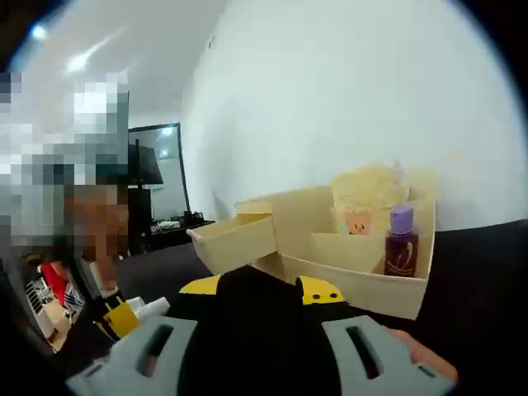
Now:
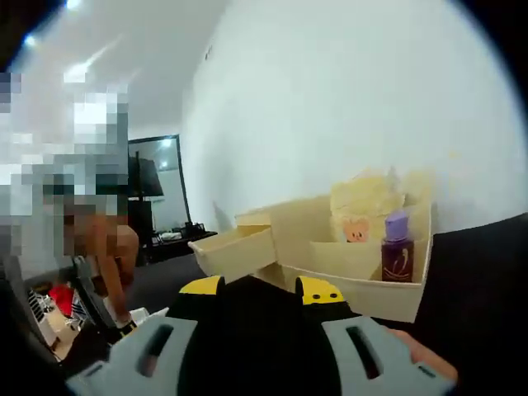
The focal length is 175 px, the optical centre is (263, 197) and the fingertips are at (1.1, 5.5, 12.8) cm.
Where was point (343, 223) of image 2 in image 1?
[345, 214]
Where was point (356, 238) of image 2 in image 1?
[359, 230]
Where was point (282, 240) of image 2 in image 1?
[282, 229]
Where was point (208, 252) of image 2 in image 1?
[206, 240]
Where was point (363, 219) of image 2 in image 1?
[366, 211]
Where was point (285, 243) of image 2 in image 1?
[285, 233]
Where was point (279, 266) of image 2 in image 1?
[278, 256]
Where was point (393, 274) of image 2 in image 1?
[397, 268]
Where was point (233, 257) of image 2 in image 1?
[231, 246]
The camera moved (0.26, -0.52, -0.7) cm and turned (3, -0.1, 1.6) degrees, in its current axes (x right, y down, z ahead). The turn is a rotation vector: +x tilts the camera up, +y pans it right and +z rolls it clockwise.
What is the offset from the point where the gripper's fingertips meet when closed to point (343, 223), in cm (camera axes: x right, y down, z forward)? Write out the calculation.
Match in image 1: (345, 214)
Lens distortion: small
Without the rotation = (345, 214) rotated by (-3, 0.1, -1.6) degrees = (346, 221)
Shift in x = 346 - 343 = 3 px, too small to triangulate
Estimated depth: about 25.6 cm
Right of the camera: about 12.8 cm
Down from the camera: about 4.1 cm
Offset = (right, down, depth) - fingertips = (12.8, 4.1, 25.6) - (1.1, 5.5, 12.8) = (11.7, -1.4, 12.8) cm
Would closing now pinch that exact spot? no
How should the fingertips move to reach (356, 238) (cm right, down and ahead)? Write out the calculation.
Match in image 1: (359, 230)
Lens distortion: too large to triangulate
Estimated depth: about 23.3 cm
Right of the camera: about 14.2 cm
Down from the camera: about 6.3 cm
Offset = (right, down, depth) - fingertips = (14.2, 6.3, 23.3) - (1.1, 5.5, 12.8) = (13.1, 0.8, 10.5) cm
Would closing now pinch that exact spot? no
